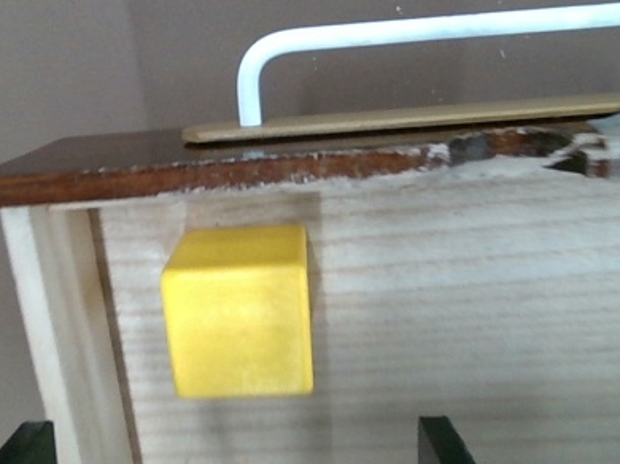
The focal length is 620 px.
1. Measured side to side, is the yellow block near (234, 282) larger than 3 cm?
Yes
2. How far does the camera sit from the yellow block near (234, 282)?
Approx. 194 mm
